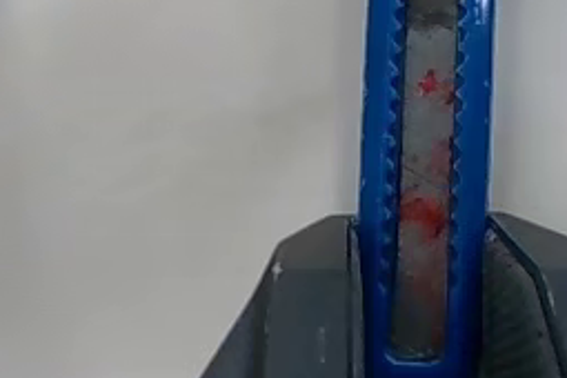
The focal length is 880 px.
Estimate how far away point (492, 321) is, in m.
0.087
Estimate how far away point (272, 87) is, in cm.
11.9
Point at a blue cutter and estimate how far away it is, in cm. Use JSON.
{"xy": [432, 52], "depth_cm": 10.6}
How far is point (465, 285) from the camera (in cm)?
9.1
